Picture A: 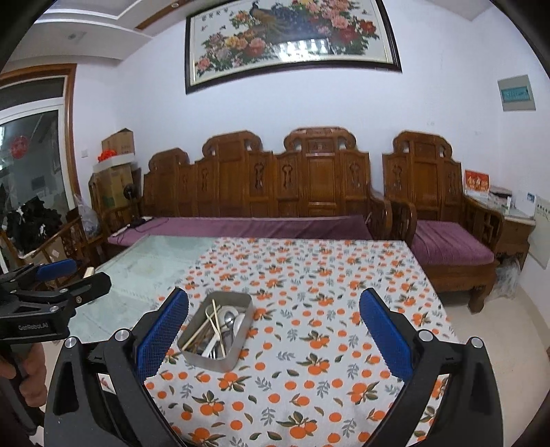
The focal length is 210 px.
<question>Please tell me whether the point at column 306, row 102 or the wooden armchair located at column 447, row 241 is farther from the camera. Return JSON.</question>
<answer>{"result": "point at column 306, row 102"}</answer>
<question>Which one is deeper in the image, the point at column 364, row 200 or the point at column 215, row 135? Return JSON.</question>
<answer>{"result": "point at column 215, row 135"}</answer>
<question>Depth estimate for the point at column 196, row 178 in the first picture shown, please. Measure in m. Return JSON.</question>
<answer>{"result_m": 1.7}</answer>
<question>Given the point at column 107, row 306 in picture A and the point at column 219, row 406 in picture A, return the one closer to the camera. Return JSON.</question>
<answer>{"result": "point at column 219, row 406 in picture A"}</answer>
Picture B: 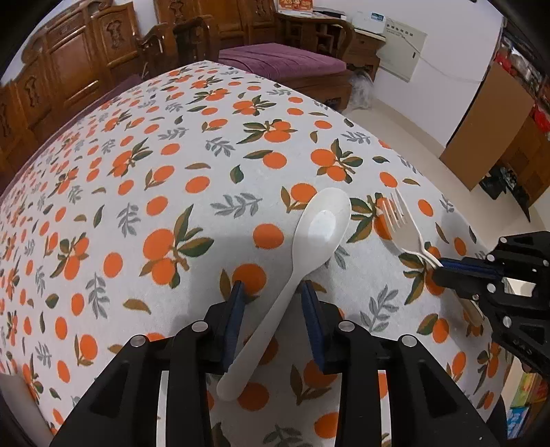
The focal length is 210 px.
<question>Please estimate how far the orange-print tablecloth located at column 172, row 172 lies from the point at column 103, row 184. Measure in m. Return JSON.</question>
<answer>{"result_m": 0.1}</answer>
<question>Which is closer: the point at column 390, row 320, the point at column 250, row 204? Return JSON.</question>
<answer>{"result": "point at column 390, row 320"}</answer>
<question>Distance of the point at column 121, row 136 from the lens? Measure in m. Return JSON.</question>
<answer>{"result_m": 0.2}</answer>
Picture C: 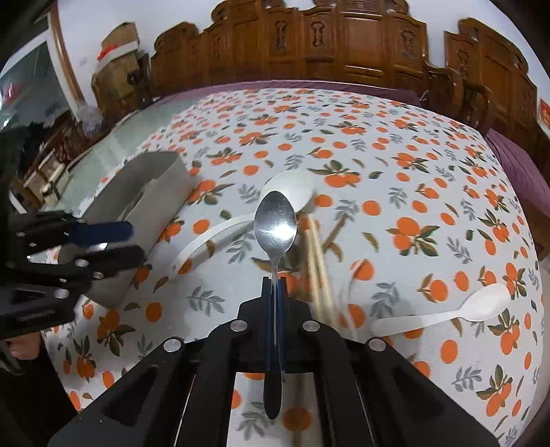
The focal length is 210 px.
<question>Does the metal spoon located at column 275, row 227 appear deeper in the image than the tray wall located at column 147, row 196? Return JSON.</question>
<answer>{"result": false}</answer>
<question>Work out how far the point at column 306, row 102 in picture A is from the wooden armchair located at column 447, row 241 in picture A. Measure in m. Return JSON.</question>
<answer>{"result_m": 1.3}</answer>
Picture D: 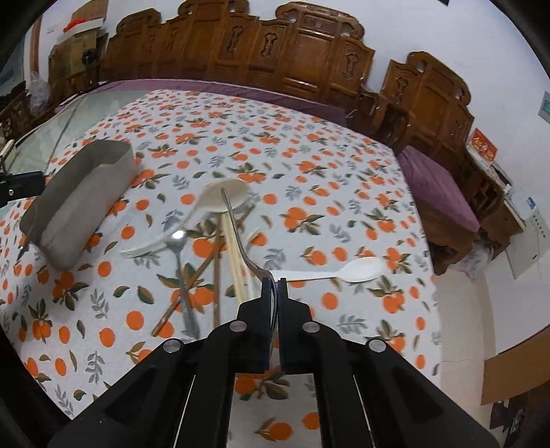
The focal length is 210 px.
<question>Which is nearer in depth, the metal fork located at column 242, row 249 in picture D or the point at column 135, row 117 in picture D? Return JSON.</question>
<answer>{"result": "metal fork located at column 242, row 249 in picture D"}</answer>
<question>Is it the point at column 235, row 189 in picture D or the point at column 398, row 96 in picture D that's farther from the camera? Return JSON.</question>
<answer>{"result": "point at column 398, row 96 in picture D"}</answer>
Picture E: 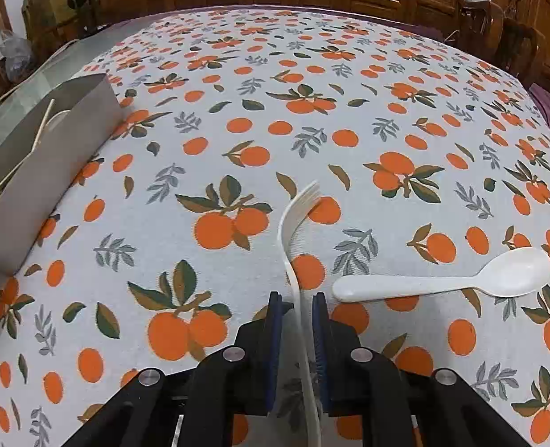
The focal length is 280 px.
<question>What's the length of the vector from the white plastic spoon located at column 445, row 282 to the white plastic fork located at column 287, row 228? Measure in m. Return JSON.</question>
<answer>{"result_m": 0.1}</answer>
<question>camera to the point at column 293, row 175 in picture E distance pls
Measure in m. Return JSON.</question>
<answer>{"result_m": 0.2}</answer>
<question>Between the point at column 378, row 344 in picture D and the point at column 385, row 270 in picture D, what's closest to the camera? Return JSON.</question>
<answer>{"result": "point at column 378, row 344 in picture D"}</answer>
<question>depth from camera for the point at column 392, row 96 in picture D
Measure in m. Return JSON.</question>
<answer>{"result_m": 0.9}</answer>
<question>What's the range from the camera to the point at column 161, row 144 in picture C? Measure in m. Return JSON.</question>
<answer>{"result_m": 0.4}</answer>
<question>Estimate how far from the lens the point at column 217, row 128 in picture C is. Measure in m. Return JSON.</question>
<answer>{"result_m": 0.4}</answer>
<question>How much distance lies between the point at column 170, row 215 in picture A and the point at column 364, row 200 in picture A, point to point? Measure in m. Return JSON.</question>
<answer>{"result_m": 1.7}</answer>
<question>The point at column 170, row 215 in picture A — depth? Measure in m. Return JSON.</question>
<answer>{"result_m": 1.8}</answer>
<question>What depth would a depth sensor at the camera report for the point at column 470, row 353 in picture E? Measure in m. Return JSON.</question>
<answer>{"result_m": 0.1}</answer>
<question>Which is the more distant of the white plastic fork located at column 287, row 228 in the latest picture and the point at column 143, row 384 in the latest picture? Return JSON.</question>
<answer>{"result": "white plastic fork located at column 287, row 228 in the latest picture"}</answer>
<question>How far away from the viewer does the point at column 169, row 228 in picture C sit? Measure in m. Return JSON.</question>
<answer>{"result_m": 0.2}</answer>
